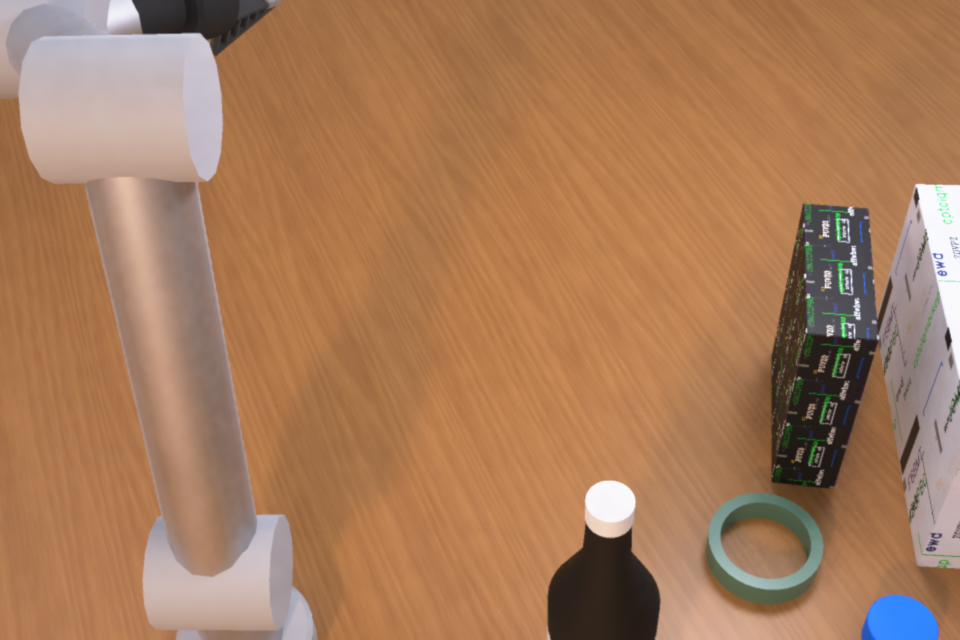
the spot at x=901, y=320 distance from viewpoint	1.12 metres.
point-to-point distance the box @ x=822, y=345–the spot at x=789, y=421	0.10 metres.
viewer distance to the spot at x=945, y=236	1.05 metres.
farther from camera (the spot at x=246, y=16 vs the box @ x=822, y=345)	The spot at x=246, y=16.
